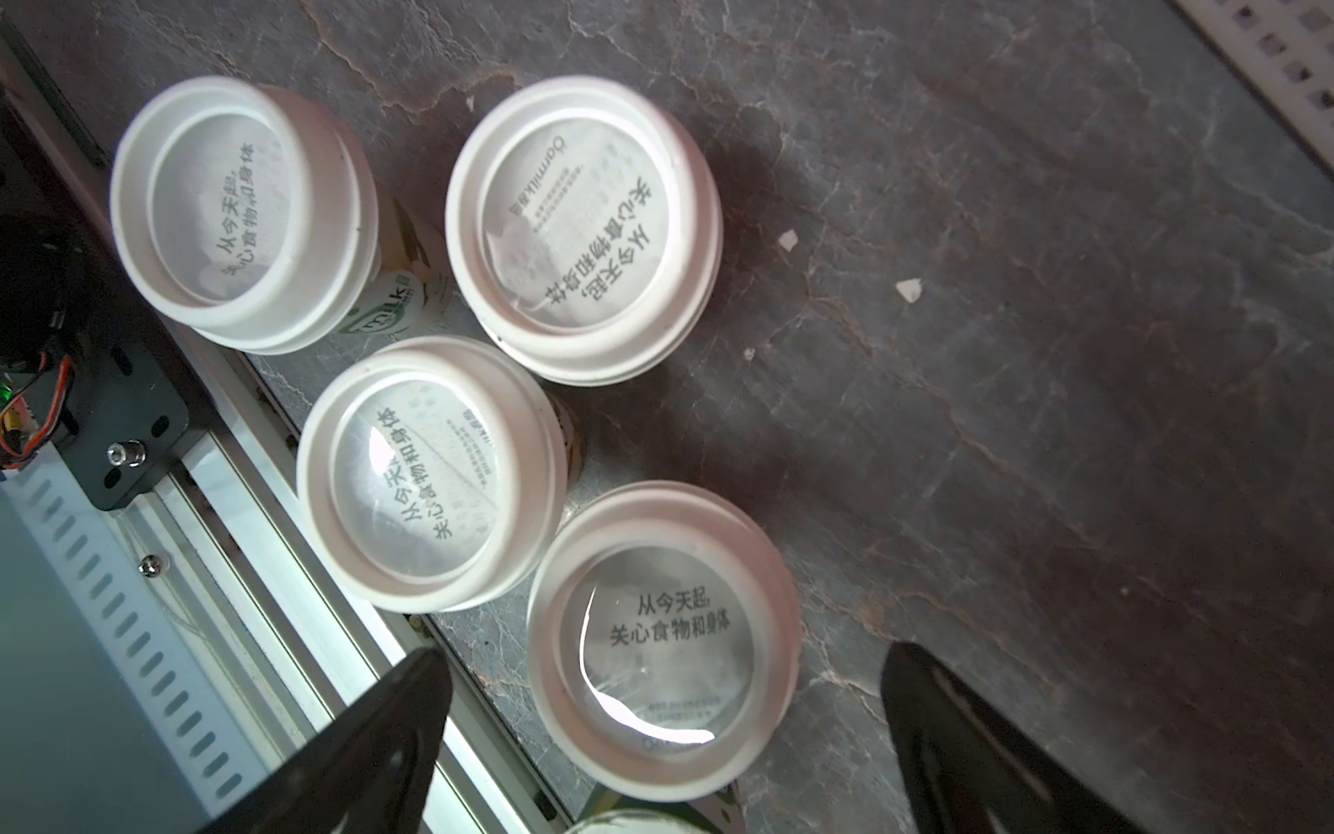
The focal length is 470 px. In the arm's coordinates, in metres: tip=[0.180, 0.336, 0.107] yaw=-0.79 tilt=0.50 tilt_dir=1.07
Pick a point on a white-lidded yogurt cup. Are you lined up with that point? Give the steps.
White-lidded yogurt cup: pixel (663, 635)
Going straight down, the gripper lands at: (673, 631)
Error right in the picture ≈ -0.003 m
Error up in the picture ≈ -0.001 m
Picture right, in the arm's axes = (cos(yaw), sin(yaw)) = (cos(-0.79), sin(-0.79)) = (0.704, -0.710)
Picture up, in the arm's axes = (-sin(yaw), cos(yaw)) = (0.710, 0.704)
Move = error right × picture right + error up × picture up = -0.003 × (0.704, -0.710) + (-0.001) × (0.710, 0.704) = (-0.003, 0.001) m
Target = tip + move = (0.180, 0.336) + (-0.003, 0.001) = (0.177, 0.337) m
Length of the move = √((-0.003)² + 0.001²) = 0.003 m
Lined up (within 0.02 m)? 0.003 < 0.02, so yes
